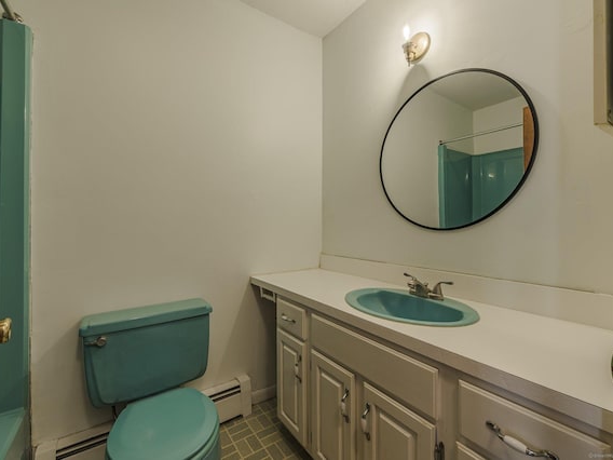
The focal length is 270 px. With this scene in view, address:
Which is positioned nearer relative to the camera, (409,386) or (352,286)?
(409,386)

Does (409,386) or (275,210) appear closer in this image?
(409,386)

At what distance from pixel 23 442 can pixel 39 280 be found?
0.66m

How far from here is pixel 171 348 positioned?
1.29 meters

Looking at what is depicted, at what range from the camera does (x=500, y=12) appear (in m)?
1.13

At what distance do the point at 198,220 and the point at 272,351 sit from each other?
1.01m

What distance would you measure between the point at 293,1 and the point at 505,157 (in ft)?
5.04

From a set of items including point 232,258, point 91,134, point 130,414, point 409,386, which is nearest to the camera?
point 409,386

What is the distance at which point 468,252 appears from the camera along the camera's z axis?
1248mm

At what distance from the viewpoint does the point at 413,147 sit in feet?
4.86

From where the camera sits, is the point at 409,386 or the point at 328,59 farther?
the point at 328,59

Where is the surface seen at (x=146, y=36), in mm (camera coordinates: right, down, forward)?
(-842, -1015, 1394)

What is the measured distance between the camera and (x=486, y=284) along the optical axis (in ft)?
3.84

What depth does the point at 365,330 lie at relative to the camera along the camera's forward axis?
39.0 inches

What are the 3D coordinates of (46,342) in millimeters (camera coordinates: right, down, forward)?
(-1171, 508, 1187)

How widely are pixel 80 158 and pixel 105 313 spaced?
0.75 metres

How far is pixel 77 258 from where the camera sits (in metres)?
1.24

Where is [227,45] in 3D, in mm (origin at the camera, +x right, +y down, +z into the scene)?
(-487, -1124, 1638)

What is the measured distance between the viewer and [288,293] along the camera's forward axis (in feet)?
4.52

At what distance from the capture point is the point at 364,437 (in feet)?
3.30

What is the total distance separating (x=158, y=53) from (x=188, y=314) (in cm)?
139

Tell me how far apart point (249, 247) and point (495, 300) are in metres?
1.31

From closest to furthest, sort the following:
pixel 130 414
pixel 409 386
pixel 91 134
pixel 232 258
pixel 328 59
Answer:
pixel 409 386 → pixel 130 414 → pixel 91 134 → pixel 232 258 → pixel 328 59
